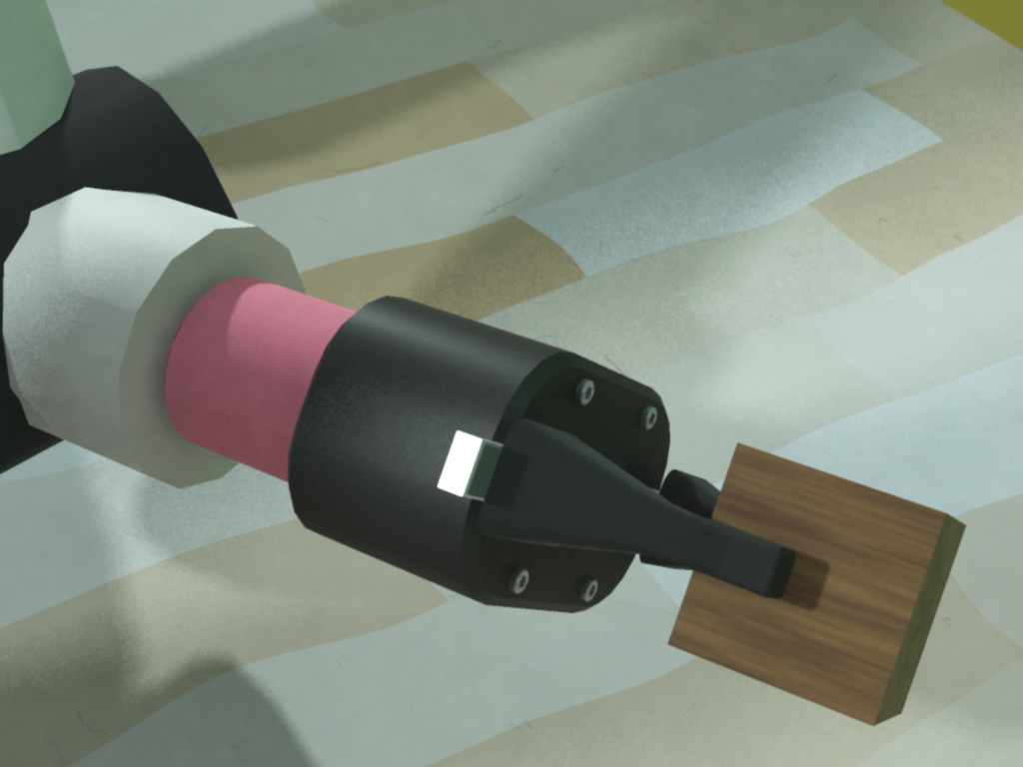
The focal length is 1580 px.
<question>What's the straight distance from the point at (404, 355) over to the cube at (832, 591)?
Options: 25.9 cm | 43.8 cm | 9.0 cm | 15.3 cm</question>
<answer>9.0 cm</answer>
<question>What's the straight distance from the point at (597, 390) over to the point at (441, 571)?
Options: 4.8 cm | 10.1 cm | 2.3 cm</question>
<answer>4.8 cm</answer>
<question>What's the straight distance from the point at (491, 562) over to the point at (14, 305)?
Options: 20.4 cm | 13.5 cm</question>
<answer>13.5 cm</answer>
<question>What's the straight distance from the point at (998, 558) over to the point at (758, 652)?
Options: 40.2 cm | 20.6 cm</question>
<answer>20.6 cm</answer>
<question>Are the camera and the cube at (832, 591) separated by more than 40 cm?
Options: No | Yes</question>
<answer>No</answer>
